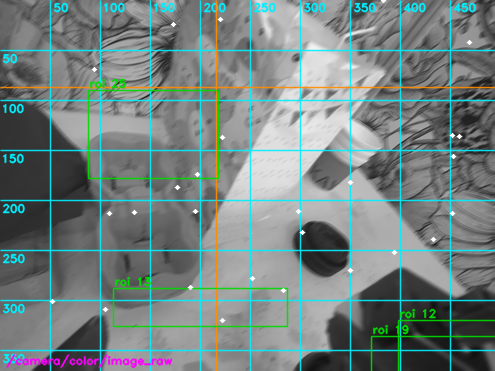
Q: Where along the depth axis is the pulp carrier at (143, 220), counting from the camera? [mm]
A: Measured from the camera, the pulp carrier at (143, 220) is 274 mm away.
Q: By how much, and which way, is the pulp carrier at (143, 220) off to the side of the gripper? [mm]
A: The left-right offset of the pulp carrier at (143, 220) with respect to the end effector is 86 mm left.
